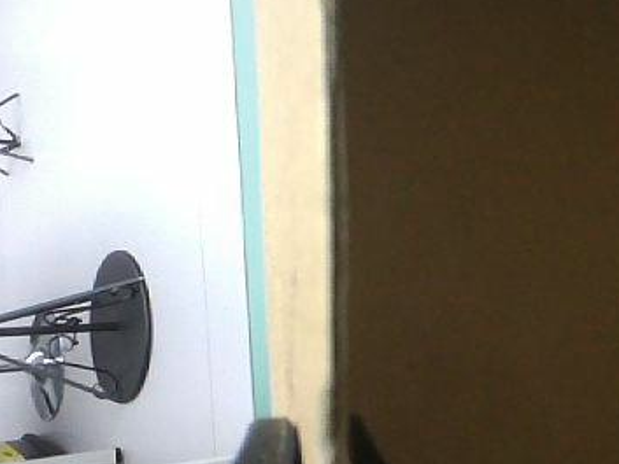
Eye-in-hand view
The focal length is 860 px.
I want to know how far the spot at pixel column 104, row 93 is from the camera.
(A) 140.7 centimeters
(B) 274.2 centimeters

B

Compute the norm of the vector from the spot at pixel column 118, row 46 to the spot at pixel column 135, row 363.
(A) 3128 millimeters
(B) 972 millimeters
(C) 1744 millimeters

B

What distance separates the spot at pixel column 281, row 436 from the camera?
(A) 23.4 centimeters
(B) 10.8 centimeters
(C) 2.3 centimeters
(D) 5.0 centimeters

B

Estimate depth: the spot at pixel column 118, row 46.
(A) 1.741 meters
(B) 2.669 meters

B

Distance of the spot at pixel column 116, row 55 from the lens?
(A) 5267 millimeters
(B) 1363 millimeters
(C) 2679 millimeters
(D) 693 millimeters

C

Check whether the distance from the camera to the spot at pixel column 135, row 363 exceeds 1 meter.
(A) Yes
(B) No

A

